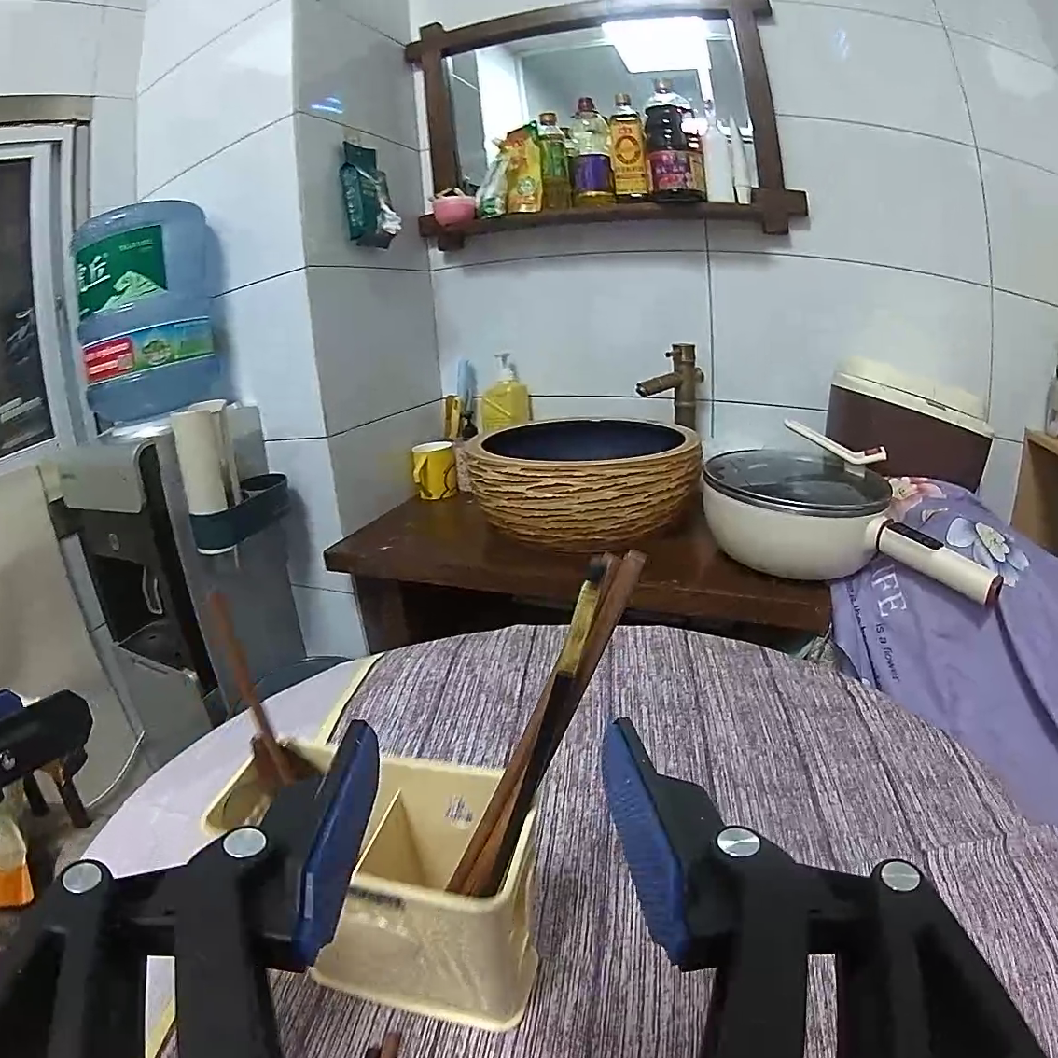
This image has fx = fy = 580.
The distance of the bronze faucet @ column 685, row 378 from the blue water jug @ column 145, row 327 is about 93.6 centimetres.
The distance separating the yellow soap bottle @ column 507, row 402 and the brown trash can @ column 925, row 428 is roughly 79.3 centimetres.
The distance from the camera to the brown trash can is 66.0 centimetres.
